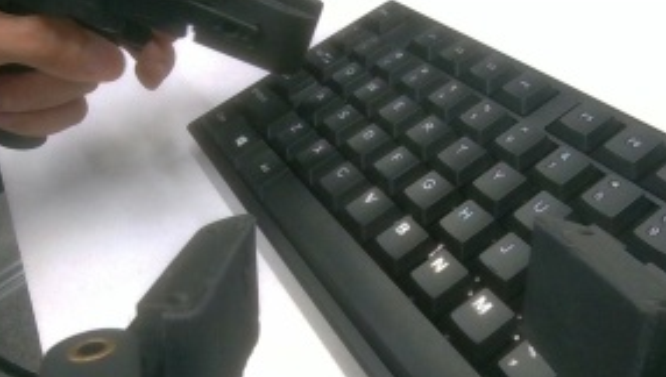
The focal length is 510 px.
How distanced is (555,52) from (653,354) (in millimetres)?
208

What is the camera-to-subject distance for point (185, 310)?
6.7 cm

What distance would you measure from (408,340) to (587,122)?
0.101 metres

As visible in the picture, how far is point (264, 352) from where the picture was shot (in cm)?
17.3

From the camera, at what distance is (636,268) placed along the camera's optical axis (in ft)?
0.241

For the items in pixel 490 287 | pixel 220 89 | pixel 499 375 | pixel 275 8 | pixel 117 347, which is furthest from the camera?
pixel 220 89

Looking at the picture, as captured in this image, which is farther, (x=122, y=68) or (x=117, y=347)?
(x=122, y=68)

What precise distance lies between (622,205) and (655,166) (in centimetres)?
2.3

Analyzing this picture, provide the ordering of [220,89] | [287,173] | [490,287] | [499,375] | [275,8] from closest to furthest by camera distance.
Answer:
1. [499,375]
2. [490,287]
3. [275,8]
4. [287,173]
5. [220,89]

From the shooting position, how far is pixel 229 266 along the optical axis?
80mm

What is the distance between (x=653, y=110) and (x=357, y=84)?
0.123 metres

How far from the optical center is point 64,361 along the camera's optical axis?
0.204 ft

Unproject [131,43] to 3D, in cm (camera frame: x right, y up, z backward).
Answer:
(-7.9, 5.7, -20.5)

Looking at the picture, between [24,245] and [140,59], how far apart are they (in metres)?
0.108

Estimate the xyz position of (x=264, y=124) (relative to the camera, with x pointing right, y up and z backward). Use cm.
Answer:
(-3.0, 2.8, -22.9)

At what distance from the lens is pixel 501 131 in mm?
189

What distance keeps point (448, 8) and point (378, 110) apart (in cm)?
11.2

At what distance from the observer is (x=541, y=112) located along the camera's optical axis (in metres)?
0.190

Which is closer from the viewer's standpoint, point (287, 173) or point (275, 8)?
point (275, 8)

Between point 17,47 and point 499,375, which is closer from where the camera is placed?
point 499,375

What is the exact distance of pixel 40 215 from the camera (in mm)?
256

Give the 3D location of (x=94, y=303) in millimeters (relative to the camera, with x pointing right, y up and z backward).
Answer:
(-98, -48, -208)

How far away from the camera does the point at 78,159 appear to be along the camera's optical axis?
0.920 feet
